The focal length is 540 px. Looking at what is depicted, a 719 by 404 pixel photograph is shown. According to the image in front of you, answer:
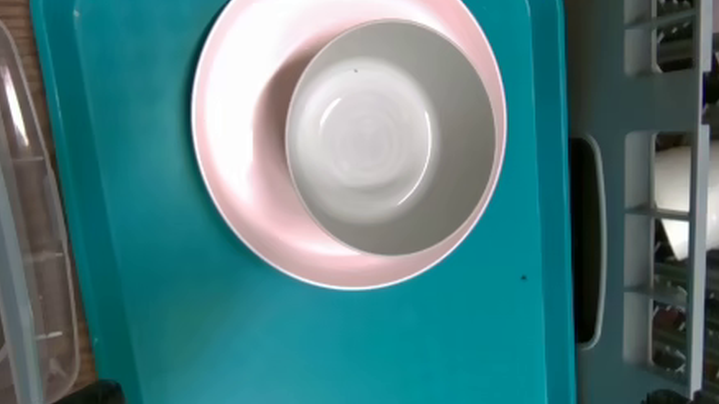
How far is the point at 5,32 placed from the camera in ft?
0.83

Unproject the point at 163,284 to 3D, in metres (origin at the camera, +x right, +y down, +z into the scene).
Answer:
(-0.104, 0.044, 0.287)

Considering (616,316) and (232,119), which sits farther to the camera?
(616,316)

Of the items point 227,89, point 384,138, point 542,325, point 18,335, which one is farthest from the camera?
point 542,325

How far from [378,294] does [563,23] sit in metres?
0.22

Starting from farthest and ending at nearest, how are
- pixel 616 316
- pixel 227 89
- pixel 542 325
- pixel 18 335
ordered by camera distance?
pixel 542 325 > pixel 616 316 > pixel 227 89 > pixel 18 335

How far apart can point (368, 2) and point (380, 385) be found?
0.767 feet

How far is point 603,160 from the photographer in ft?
1.15

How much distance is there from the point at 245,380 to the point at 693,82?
30.5cm

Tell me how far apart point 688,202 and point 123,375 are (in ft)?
1.09

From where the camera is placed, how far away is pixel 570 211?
0.37m

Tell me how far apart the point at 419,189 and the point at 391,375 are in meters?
0.12

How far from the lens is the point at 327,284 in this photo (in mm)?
295

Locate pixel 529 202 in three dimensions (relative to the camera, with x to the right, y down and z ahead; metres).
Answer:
(0.120, 0.001, 0.371)

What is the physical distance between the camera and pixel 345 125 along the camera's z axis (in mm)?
309

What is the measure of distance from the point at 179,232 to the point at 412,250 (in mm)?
124

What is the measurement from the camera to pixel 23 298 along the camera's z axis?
0.18 metres

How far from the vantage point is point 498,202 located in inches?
14.22

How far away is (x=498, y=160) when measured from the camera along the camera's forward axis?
30.6 cm

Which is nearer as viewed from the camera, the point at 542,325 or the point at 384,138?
the point at 384,138

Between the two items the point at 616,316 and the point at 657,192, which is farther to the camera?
the point at 616,316

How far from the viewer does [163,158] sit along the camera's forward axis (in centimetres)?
28.2

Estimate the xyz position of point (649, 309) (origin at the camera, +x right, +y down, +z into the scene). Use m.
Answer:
(0.191, 0.071, 0.338)
